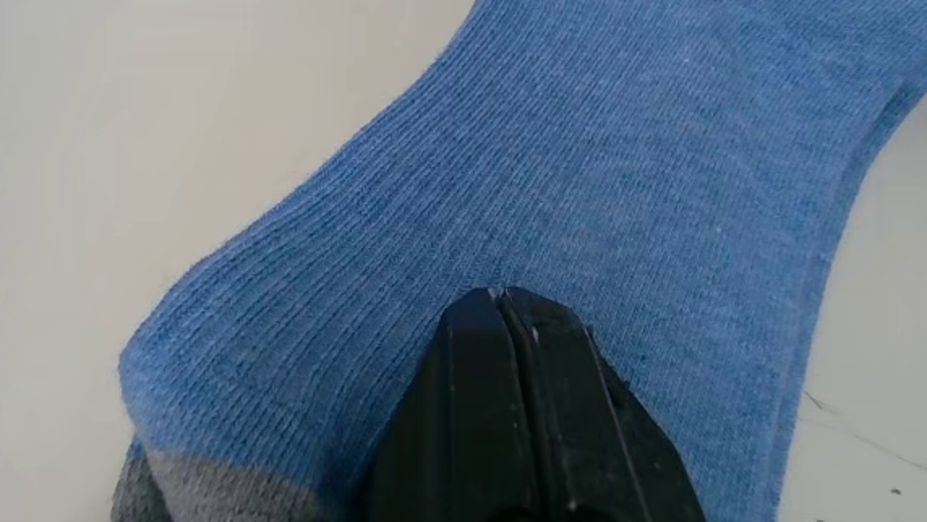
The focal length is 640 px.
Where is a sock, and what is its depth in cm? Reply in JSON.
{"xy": [666, 93], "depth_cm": 12.1}
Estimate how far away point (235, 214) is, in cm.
10.6
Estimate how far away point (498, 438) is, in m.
0.060
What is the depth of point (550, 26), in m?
0.131
